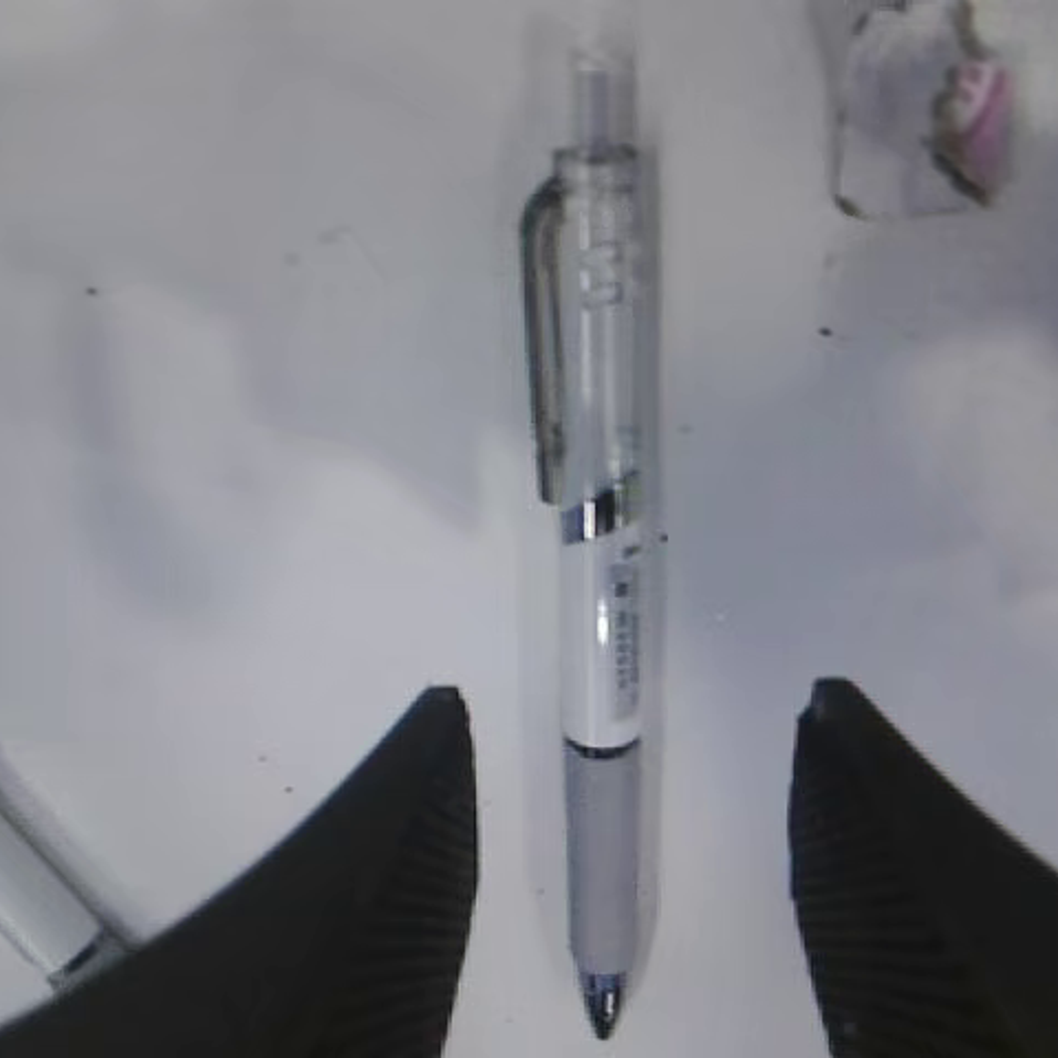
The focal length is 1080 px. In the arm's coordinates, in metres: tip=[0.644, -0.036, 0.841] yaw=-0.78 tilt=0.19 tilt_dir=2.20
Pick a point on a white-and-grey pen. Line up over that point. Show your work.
White-and-grey pen: pixel (600, 554)
Where the gripper would land: (670, 559)
Offset right in the picture ≈ -0.008 m
Offset up in the picture ≈ 0.003 m
Picture right, in the arm's axes = (cos(yaw), sin(yaw)) = (cos(-0.78), sin(-0.78)) = (0.711, -0.703)
Picture up, in the arm's axes = (-sin(yaw), cos(yaw)) = (0.703, 0.711)
Move = offset right * picture right + offset up * picture up = -0.008 * (0.711, -0.703) + 0.003 * (0.703, 0.711) = (-0.004, 0.008) m
Target = tip + move = (0.644, -0.036) + (-0.004, 0.008) = (0.640, -0.028) m
Distance to move = sqrt((-0.004)^2 + 0.008^2) = 0.009 m
Lined up before moving (within 0.02 m)? 0.009 < 0.02, so yes
